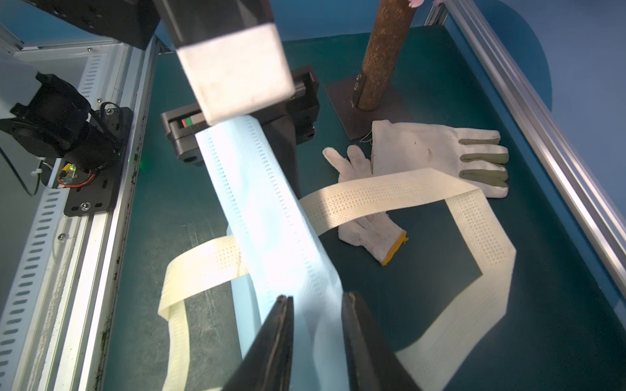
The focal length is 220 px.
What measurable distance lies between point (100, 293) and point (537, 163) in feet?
2.47

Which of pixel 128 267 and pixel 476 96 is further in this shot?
pixel 476 96

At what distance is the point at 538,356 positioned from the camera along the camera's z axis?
12.71 inches

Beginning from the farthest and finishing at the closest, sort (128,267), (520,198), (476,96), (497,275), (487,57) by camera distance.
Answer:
1. (476,96)
2. (487,57)
3. (520,198)
4. (128,267)
5. (497,275)

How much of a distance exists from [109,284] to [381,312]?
1.330ft

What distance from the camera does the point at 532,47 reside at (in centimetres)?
39.8

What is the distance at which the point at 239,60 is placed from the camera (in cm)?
7.2

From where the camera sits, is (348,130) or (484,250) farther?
(348,130)

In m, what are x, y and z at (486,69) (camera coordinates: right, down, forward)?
(0.361, -0.245, 0.451)

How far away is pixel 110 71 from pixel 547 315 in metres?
0.92

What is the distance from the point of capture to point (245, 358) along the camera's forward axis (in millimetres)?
63

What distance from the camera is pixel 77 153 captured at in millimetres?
337

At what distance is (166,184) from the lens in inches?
15.61

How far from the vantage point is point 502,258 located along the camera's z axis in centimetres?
14.8

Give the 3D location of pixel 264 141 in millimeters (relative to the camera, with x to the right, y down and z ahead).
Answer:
(-25, -26, 114)

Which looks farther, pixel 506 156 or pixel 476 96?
pixel 476 96

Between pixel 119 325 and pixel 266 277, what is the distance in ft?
1.18

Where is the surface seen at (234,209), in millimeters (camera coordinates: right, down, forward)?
(-38, 6, 108)

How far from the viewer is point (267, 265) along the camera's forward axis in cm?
10.5

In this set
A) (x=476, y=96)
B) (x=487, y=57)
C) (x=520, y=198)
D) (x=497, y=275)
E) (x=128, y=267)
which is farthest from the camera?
(x=476, y=96)

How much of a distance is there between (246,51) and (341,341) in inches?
4.34

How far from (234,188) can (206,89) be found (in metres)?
0.05

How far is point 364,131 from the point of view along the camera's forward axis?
44.3 cm
